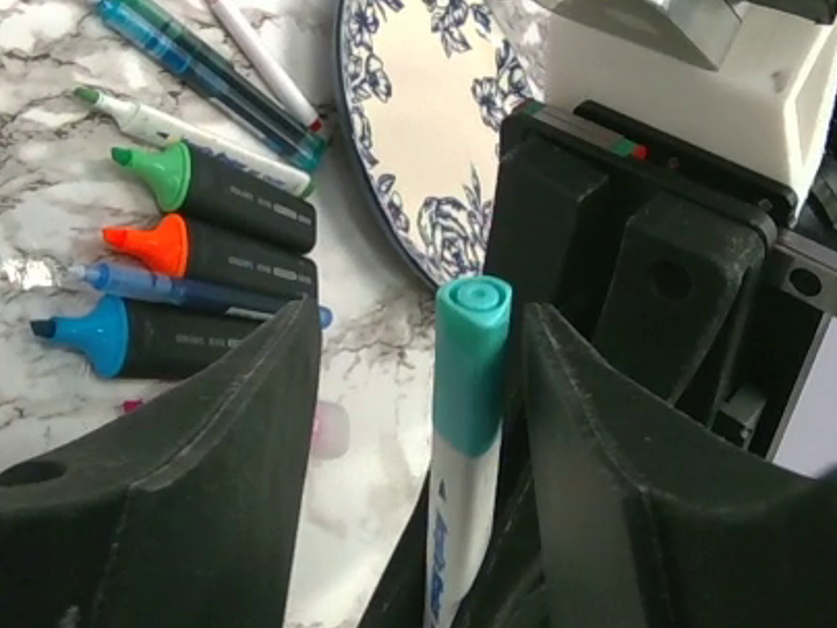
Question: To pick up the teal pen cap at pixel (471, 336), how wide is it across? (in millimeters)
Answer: 12 mm

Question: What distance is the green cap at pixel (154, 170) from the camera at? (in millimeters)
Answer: 281 mm

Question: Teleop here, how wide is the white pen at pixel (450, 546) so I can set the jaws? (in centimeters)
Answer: 1.2 cm

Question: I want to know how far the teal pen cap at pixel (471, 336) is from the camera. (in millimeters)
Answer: 127 mm

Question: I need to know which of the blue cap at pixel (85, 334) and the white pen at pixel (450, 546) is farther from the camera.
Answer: The blue cap

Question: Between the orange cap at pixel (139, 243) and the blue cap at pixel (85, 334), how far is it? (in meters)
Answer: 0.037 m

